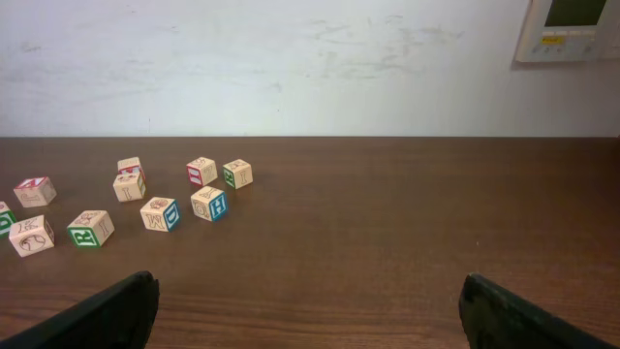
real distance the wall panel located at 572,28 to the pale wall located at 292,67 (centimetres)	47
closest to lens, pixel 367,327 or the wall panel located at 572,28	pixel 367,327
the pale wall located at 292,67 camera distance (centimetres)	57
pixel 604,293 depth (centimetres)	29
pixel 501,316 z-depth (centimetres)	8
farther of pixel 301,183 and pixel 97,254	pixel 301,183
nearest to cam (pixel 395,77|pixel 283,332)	pixel 283,332
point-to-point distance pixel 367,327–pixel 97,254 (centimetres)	30
